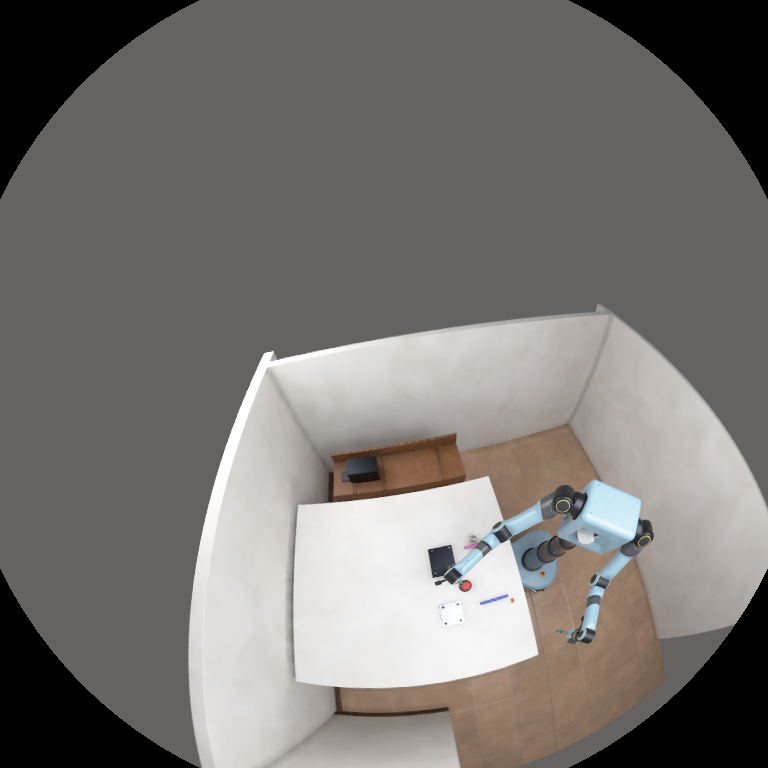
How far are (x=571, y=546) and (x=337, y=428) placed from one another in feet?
6.26

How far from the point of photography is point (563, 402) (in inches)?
87.63

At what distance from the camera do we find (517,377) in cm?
192.1

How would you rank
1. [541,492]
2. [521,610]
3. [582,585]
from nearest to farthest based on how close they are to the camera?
[521,610]
[582,585]
[541,492]

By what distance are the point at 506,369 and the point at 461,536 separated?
126.5 centimetres

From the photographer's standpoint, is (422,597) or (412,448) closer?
(422,597)

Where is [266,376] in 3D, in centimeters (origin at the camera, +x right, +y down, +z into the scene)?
(-79.7, -5.1, 161.8)

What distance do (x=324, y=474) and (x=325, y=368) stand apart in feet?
4.19

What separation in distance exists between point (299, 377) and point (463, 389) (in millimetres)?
1236

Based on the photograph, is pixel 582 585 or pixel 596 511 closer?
pixel 596 511

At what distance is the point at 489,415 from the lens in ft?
7.21

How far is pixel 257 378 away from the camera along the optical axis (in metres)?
1.56

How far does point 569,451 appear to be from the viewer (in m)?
2.23

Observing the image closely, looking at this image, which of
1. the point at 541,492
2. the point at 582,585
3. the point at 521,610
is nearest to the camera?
the point at 521,610

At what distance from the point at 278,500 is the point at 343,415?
0.84 meters

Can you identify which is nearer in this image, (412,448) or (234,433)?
(234,433)

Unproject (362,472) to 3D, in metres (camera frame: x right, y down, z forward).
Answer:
(-0.137, 0.565, 1.571)

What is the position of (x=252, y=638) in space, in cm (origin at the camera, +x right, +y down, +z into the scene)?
(-61.1, 118.2, 65.2)

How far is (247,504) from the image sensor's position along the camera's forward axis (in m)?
1.08

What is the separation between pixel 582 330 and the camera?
5.419ft

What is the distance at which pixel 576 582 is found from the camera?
49.65 inches

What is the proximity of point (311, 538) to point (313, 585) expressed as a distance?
0.32m

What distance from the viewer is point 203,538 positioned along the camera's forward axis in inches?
29.86
